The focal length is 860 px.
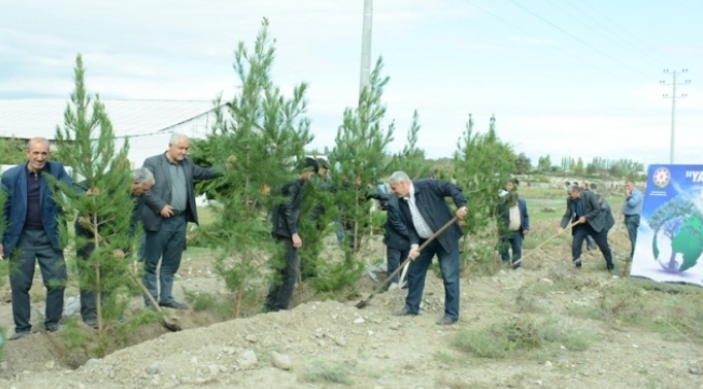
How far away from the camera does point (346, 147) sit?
431 inches

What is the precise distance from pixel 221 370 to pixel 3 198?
2.16 m

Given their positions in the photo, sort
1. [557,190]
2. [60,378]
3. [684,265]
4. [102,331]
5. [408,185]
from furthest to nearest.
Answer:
1. [557,190]
2. [684,265]
3. [408,185]
4. [102,331]
5. [60,378]

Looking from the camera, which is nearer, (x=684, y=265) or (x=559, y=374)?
(x=559, y=374)

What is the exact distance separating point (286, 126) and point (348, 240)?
8.06ft

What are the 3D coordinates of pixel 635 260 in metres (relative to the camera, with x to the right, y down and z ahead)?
(4.42, 1.02, 13.58)

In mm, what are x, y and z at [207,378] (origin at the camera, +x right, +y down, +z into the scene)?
(-1121, 1433, 6654)

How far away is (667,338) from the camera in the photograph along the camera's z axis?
9.04 m

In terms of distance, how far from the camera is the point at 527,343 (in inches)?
319

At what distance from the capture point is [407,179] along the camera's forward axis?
9.31 m

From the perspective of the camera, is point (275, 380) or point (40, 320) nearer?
point (275, 380)

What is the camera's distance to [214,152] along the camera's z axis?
29.1 ft

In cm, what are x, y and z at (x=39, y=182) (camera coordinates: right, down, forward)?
(-278, -10, 752)

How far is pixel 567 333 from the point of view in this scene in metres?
8.60

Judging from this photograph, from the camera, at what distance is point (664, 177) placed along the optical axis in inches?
536

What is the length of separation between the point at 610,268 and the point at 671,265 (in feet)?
6.41

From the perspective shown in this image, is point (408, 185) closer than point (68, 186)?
No

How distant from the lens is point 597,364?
25.4ft

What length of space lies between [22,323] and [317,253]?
3.58m

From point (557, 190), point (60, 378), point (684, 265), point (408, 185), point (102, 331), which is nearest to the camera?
point (60, 378)

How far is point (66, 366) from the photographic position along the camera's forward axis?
24.6ft

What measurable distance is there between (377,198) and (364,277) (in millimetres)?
1603

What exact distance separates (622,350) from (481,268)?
5.62 metres
